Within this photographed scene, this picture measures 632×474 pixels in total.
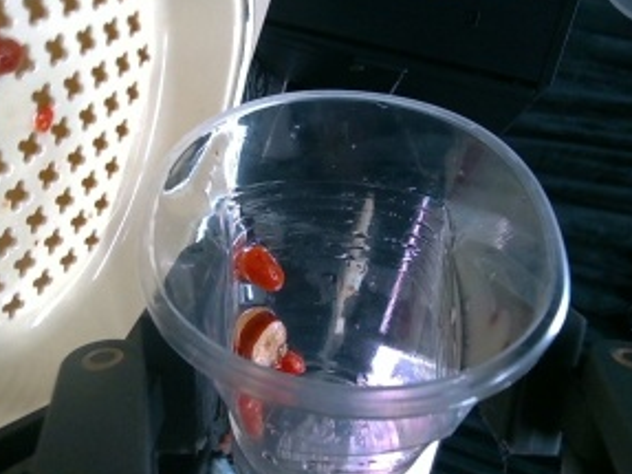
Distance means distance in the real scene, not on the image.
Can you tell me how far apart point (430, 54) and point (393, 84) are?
0.222 meters

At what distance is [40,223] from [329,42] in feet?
5.333

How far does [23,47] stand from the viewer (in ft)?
0.337

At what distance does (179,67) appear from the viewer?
160 millimetres

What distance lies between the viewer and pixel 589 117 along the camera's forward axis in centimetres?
229.8

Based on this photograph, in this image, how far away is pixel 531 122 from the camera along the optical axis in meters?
2.339

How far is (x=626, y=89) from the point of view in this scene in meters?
2.270

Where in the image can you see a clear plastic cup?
[346,296]

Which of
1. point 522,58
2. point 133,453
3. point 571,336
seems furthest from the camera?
point 522,58

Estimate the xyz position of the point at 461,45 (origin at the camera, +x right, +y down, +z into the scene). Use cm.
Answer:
(46.0, -60.9, 154.2)

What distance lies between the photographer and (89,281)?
0.154 metres

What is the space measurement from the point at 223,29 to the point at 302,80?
1997mm

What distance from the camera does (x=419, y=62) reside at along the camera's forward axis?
157.8 cm

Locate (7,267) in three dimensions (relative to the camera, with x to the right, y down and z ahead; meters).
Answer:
(-0.080, 0.008, 0.119)

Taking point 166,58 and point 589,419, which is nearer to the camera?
point 589,419

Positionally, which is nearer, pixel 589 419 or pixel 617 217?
pixel 589 419

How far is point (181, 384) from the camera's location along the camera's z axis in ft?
0.241
